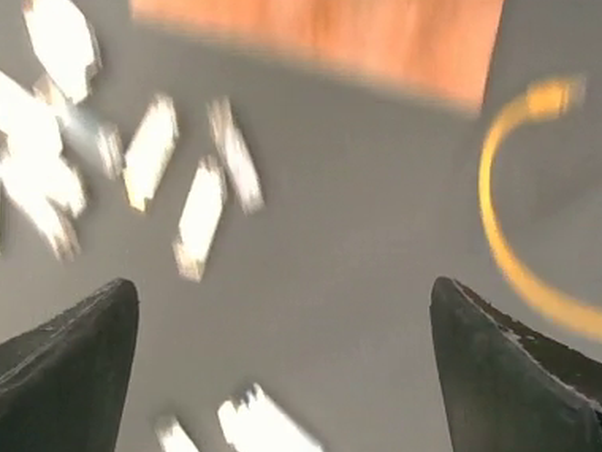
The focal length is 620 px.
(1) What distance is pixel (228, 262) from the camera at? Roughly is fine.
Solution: 363 mm
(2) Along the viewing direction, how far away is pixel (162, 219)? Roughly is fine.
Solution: 360 mm
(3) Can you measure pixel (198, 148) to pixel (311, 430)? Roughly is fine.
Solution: 177 mm
